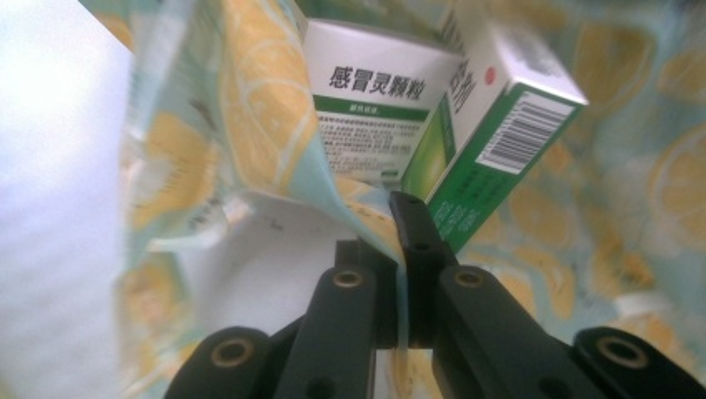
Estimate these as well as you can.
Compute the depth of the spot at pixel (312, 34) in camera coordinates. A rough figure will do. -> 0.12 meters.
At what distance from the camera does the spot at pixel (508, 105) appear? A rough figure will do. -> 0.12 meters.
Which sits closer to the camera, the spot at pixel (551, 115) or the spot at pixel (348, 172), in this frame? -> The spot at pixel (551, 115).
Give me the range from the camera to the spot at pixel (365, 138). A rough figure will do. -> 0.17 meters.
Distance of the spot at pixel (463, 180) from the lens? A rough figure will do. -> 0.15 meters.
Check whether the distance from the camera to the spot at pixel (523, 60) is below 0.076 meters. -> No.
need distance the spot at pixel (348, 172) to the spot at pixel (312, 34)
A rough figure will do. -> 0.07 meters.
